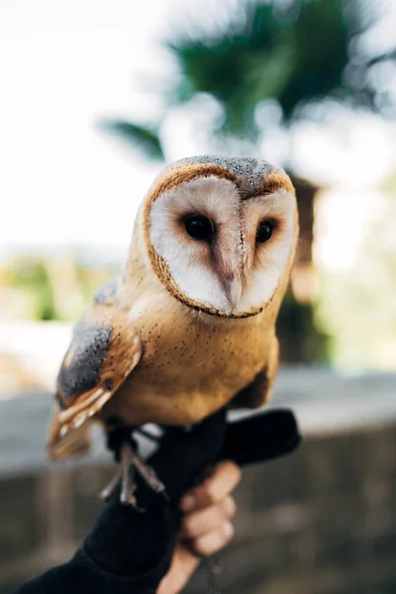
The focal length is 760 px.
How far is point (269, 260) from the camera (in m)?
0.518
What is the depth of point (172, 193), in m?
0.492
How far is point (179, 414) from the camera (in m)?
0.567
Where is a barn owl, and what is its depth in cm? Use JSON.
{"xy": [185, 304], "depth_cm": 51.3}
